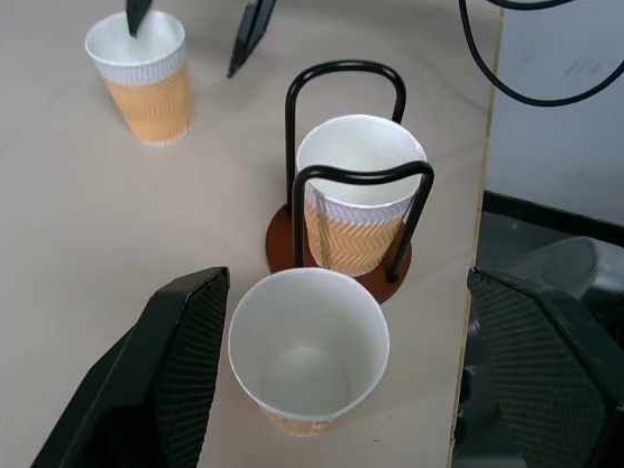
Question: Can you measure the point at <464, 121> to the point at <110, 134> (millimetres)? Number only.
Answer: 312

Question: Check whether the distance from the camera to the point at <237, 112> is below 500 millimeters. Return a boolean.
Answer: True

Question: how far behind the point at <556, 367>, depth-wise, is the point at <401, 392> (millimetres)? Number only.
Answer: 196

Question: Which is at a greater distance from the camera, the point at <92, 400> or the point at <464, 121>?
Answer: point at <464, 121>

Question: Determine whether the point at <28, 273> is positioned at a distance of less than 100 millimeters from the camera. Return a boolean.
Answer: False

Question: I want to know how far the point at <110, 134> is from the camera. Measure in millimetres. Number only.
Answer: 385

